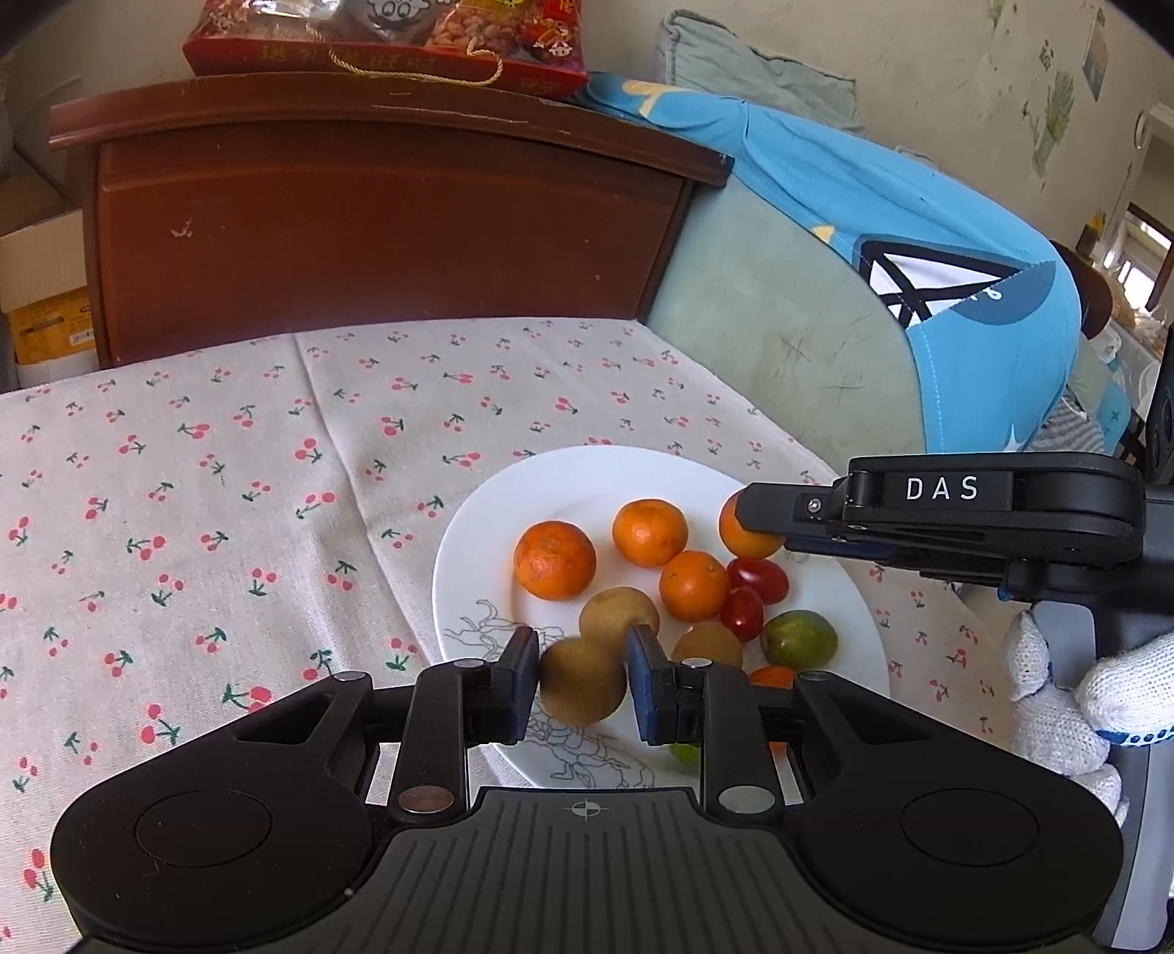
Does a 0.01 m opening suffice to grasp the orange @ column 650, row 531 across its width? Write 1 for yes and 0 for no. 0
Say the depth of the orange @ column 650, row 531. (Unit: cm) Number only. 22.6
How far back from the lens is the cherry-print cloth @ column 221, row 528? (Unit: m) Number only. 0.188
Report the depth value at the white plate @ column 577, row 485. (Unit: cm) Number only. 26.0
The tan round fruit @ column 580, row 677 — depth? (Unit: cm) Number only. 13.1
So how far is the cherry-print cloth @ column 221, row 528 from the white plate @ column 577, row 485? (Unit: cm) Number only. 16.2
